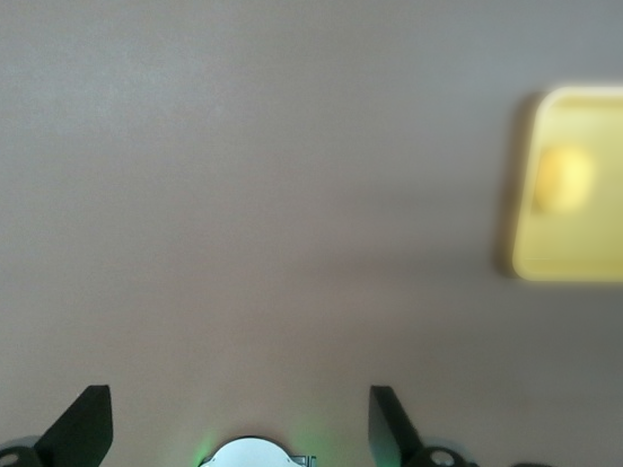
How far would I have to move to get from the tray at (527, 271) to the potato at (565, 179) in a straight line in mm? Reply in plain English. About 133mm apart.
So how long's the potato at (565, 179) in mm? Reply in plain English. I'd say 91mm.
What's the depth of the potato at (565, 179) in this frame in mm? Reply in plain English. 565mm, roughly.
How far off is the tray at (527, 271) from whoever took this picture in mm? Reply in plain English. Roughly 615mm from the viewpoint.
